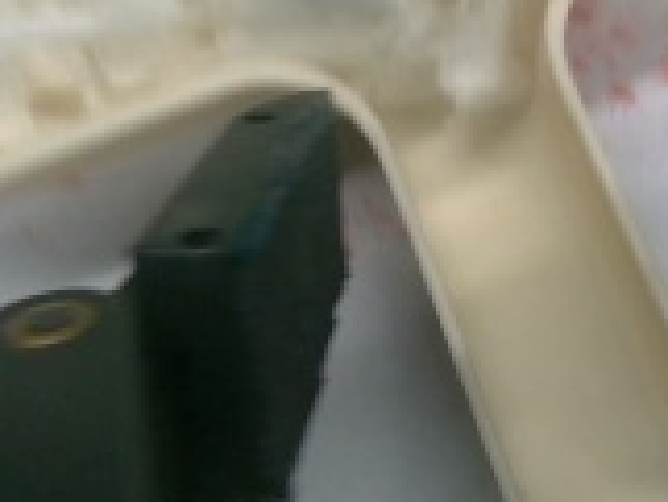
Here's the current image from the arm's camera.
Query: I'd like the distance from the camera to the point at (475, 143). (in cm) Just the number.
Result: 12.4
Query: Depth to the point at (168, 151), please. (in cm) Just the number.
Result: 13.2
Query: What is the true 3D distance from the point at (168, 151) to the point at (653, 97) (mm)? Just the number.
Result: 69
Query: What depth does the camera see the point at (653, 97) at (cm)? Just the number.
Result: 12.2
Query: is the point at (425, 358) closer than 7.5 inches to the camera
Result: yes
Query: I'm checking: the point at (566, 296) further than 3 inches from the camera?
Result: yes
